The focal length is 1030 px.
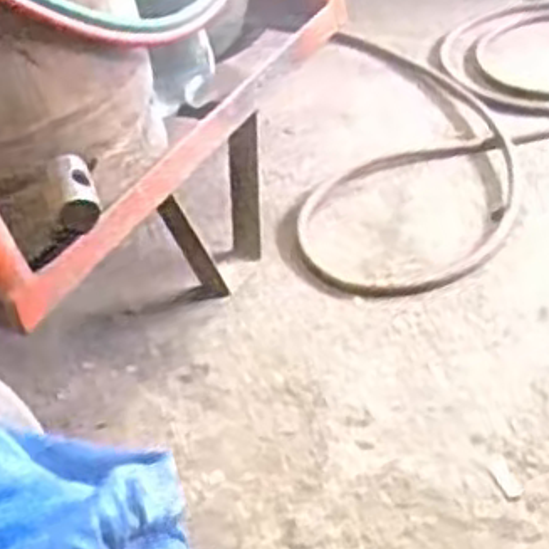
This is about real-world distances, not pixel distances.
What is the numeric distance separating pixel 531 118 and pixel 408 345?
47.0 centimetres

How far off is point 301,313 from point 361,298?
71 millimetres

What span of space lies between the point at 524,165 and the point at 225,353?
0.48 m

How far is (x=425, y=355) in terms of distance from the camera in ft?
3.54

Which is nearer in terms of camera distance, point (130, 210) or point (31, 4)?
point (31, 4)

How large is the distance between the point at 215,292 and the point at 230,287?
0.082ft

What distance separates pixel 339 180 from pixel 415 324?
290mm

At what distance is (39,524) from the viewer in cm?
25.9

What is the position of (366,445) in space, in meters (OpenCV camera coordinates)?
(0.087, 0.162, 0.989)

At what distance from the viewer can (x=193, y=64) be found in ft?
3.77

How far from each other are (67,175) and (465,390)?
0.44 m

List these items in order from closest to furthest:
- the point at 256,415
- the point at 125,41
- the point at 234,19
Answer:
1. the point at 125,41
2. the point at 256,415
3. the point at 234,19

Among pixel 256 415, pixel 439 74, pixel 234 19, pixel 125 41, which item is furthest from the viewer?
pixel 439 74

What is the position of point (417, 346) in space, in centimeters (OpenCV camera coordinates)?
(14.9, 7.5, 108.7)

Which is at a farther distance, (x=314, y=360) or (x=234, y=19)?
(x=234, y=19)

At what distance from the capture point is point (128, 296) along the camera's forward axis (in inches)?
47.61

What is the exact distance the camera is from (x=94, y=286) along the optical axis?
1236 millimetres

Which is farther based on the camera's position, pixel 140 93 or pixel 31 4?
pixel 140 93

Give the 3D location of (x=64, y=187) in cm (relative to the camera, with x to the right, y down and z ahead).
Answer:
(-18.1, -7.5, 88.3)

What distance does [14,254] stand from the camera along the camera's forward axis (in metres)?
0.86

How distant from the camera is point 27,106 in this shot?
0.91 m

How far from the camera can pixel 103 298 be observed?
120.9 centimetres

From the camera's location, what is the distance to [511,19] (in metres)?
1.63
